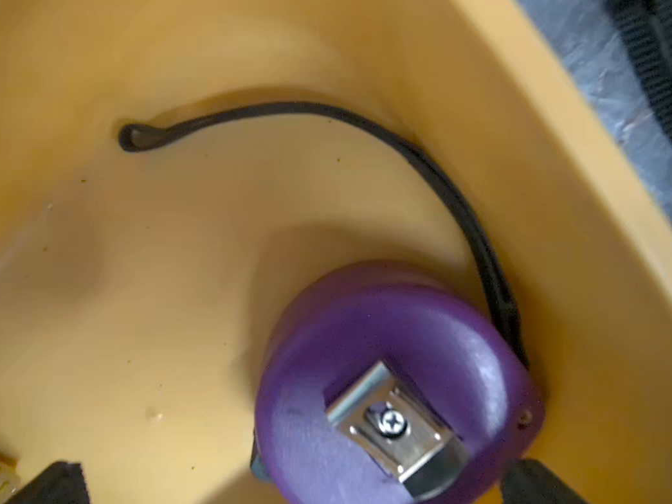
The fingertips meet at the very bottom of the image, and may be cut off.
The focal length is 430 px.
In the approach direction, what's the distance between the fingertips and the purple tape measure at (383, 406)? 1.3 centimetres.
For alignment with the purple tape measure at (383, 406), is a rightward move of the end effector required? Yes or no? Yes.
